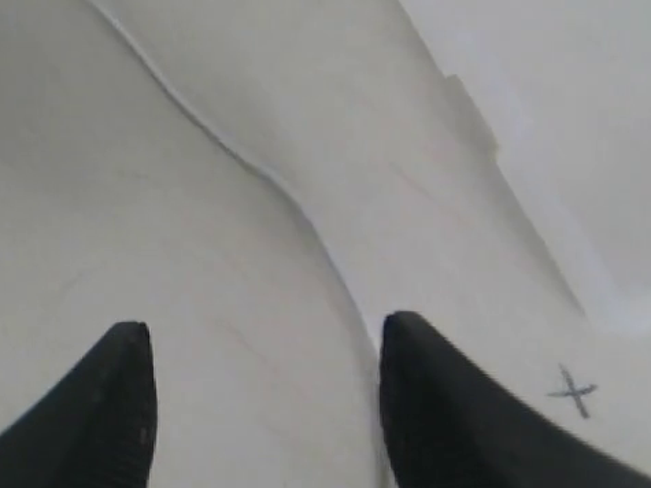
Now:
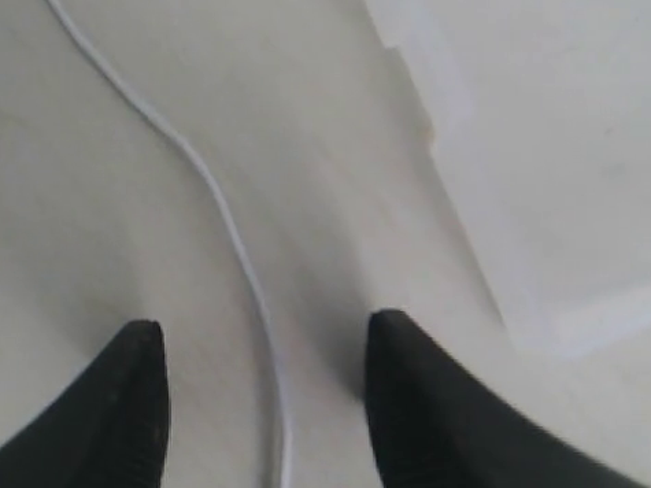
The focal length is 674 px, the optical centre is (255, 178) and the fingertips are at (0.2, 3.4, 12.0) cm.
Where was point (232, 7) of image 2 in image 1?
[305, 58]
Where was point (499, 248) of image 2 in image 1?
[570, 243]
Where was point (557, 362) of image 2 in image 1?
[636, 339]
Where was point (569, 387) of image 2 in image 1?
[650, 361]
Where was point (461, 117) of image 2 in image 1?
[520, 129]
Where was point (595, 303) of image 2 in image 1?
out of view
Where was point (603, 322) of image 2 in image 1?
out of view
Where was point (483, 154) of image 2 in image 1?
[545, 160]
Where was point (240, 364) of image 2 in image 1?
[347, 368]
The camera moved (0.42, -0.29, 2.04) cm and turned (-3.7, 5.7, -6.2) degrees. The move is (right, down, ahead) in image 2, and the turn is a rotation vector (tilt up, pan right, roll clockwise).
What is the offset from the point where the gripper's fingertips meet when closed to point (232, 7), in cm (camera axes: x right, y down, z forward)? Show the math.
Match in image 1: (305, 58)
Lens distortion: small
Corrected for the turn = (305, 58) rotated by (3.7, -5.7, 6.2) degrees = (253, 16)
Disparity in x = 253 − 232 = 21 px
Pixels from centre = 253 − 255 = -2 px
Depth = (focal length × move right − pixels from centre × move ahead) ÷ disparity = (674 × 0.42 − (-2) × 2.04) ÷ 21 = (283.08 − (-4.08)) ÷ 21 = 287.16 ÷ 21 = 13.7 cm
Right of the camera = (x − centre x) × depth ÷ focal length = (232 − 255) × 13.7 ÷ 674 = -0.5 cm
Down from the camera = (y − centre y) × depth ÷ focal length = (7 − 178) × 13.7 ÷ 674 = -3.5 cm
From the fingertips = (right, down, depth) − fingertips = (-0.5, -3.5, 13.7) − (0.2, 3.4, 12.0) = (-0.7, -6.9, 1.7) cm
Between the fingers? no
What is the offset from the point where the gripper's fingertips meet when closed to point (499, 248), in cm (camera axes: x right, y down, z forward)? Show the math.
Match in image 1: (570, 243)
Lens distortion: small
Corrected for the turn = (570, 243) rotated by (3.7, -5.7, 6.2) degrees = (484, 226)
Disparity in y = 226 − 248 = -22 px
Pixels from centre = 226 − 178 = 48 px
Depth = (focal length × move down − pixels from centre × move ahead) ÷ disparity = (674 × (-0.29) − 48 × 2.04) ÷ (-22) = (-195.46 − 97.92) ÷ (-22) = -293.38 ÷ (-22) = 13.3 cm
Right of the camera = (x − centre x) × depth ÷ focal length = (499 − 255) × 13.3 ÷ 674 = 4.8 cm
Down from the camera = (y − centre y) × depth ÷ focal length = (248 − 178) × 13.3 ÷ 674 = 1.4 cm
From the fingertips = (right, down, depth) − fingertips = (4.8, 1.4, 13.3) − (0.2, 3.4, 12.0) = (4.6, -2.0, 1.3) cm
Between the fingers? no
